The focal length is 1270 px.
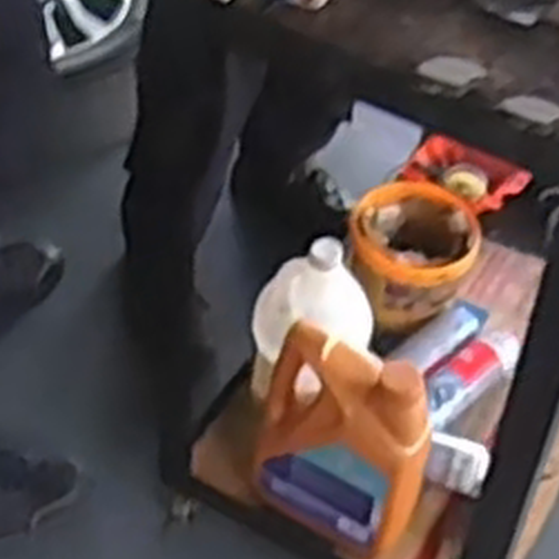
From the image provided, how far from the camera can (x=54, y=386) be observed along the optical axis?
173.1 centimetres

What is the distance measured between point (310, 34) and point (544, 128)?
9.54 inches

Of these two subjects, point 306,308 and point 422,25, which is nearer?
point 422,25

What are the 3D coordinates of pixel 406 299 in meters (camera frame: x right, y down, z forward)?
(0.176, 0.027, 1.757)

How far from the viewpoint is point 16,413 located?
1.693 meters

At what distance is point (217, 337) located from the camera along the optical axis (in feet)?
5.955

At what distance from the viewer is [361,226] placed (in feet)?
5.790

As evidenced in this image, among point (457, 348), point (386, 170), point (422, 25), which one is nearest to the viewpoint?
point (422, 25)

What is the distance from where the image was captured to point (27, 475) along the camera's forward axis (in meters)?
1.572

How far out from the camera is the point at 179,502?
162.6cm

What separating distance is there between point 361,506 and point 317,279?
273 mm

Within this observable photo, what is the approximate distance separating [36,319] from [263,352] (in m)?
0.405

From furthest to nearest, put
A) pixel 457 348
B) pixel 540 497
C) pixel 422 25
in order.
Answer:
pixel 457 348 → pixel 540 497 → pixel 422 25

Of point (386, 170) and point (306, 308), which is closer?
point (306, 308)

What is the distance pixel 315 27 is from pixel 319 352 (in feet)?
1.482

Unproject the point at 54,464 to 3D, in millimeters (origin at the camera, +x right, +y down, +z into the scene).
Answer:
(-287, 235, 1640)

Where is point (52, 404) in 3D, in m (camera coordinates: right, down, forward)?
(-0.303, 0.166, 1.708)

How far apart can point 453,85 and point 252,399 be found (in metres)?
0.712

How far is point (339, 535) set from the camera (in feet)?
5.017

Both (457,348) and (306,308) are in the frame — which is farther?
(457,348)

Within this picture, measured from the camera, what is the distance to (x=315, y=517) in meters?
1.548

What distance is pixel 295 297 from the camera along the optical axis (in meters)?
1.556

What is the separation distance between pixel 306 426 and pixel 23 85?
52.5 cm
